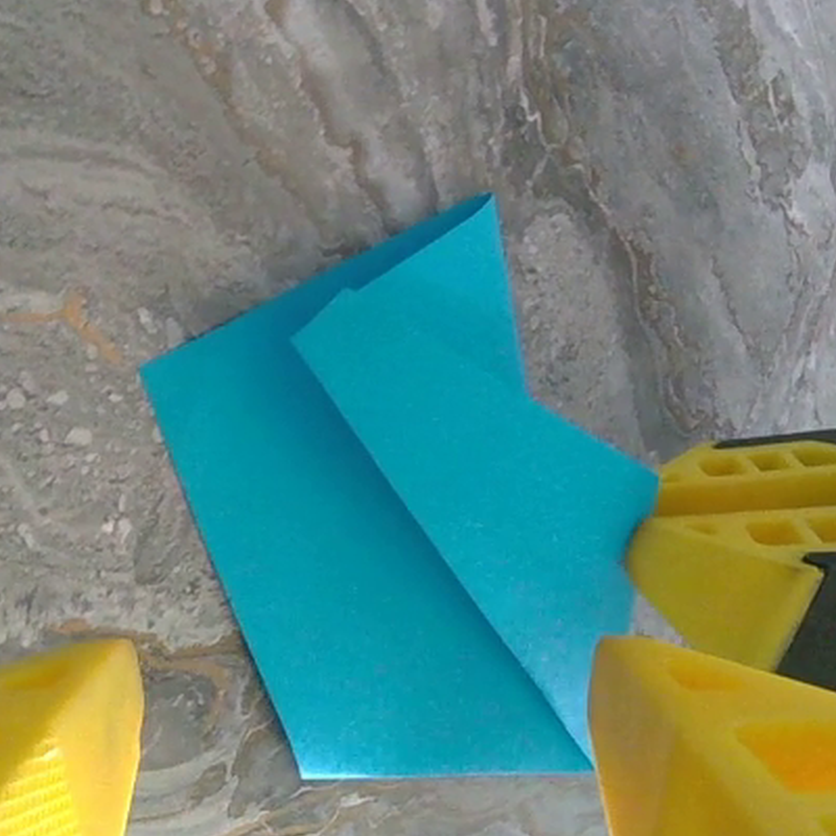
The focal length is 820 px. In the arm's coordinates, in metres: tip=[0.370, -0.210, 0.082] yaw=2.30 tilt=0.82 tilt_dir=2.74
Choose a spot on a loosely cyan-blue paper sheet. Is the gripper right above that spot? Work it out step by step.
Loosely cyan-blue paper sheet: pixel (416, 533)
Going straight down, the gripper lands at: (96, 548)
Offset right in the image: about 0.065 m
Offset up in the image: about -0.008 m
Image right, in the arm's axes = (cos(yaw), sin(yaw)) = (cos(2.30), sin(2.30)) = (-0.666, 0.746)
Image up, in the arm's axes = (-sin(yaw), cos(yaw)) = (-0.746, -0.666)
Move = offset right * image right + offset up * image up = 0.065 * (-0.666, 0.746) + (-0.008) * (-0.746, -0.666) = (-0.037, 0.054) m
Goal = tip + move = (0.370, -0.210) + (-0.037, 0.054) = (0.333, -0.156) m
Length of the move = sqrt((-0.037)^2 + 0.054^2) = 0.065 m
Lined up (within 0.02 m)? 0.065 >= 0.02, so no
